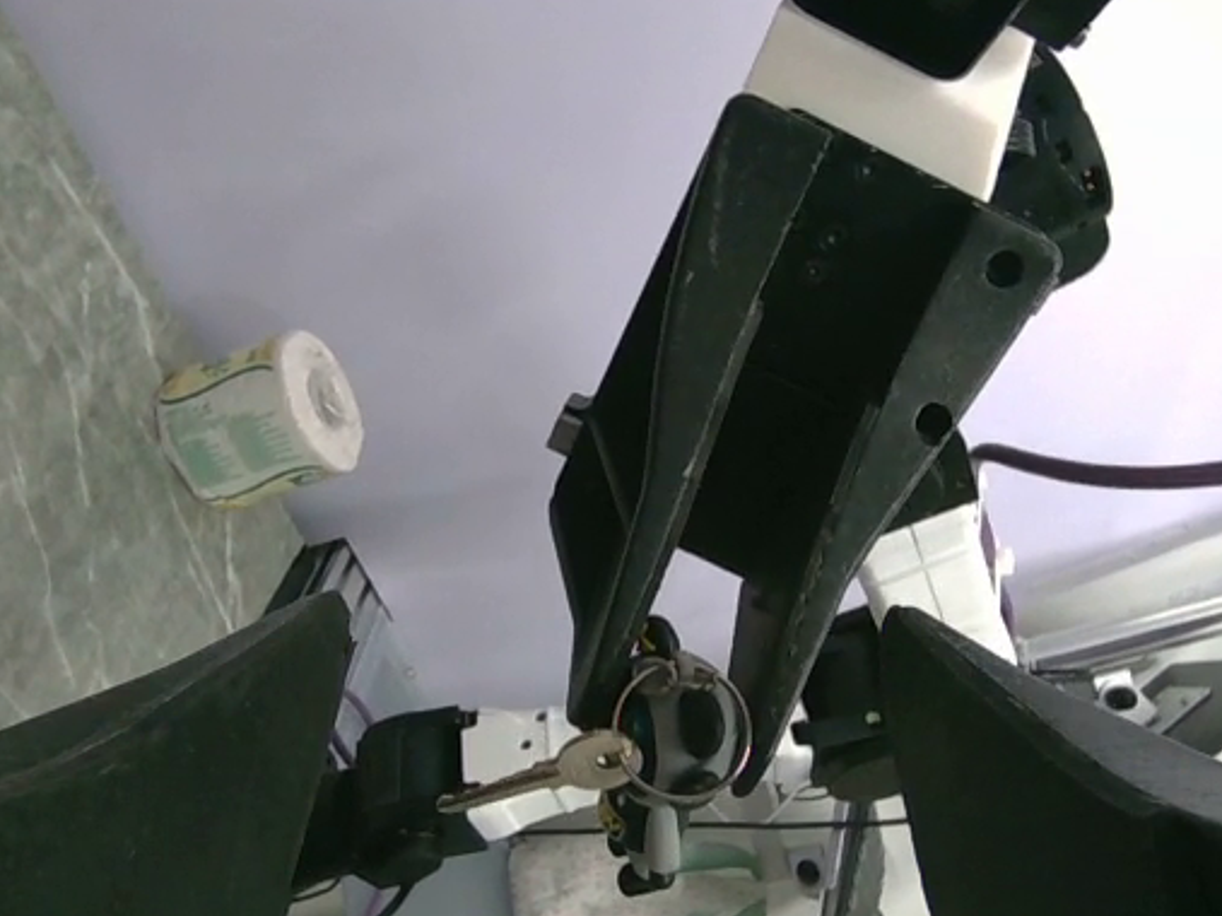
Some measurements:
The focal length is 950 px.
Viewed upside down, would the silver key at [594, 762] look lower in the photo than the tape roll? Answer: no
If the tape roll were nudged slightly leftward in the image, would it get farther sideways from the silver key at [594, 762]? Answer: yes
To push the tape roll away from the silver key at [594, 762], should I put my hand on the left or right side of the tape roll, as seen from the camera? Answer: right
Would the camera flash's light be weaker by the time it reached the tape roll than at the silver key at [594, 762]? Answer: yes
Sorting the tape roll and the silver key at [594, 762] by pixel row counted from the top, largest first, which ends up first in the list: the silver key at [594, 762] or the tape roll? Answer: the silver key
